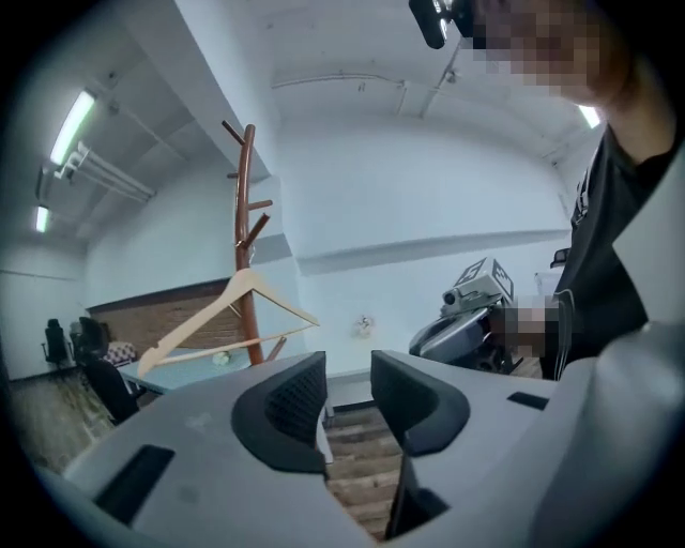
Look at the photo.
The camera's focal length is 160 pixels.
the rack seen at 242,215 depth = 0.34 m
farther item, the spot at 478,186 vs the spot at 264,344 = the spot at 478,186
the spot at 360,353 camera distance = 1.28 m
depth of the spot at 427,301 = 1.33 m
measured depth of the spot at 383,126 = 1.36 m
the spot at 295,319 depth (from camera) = 1.16 m
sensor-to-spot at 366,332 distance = 1.15 m
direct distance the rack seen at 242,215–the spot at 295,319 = 0.96 m
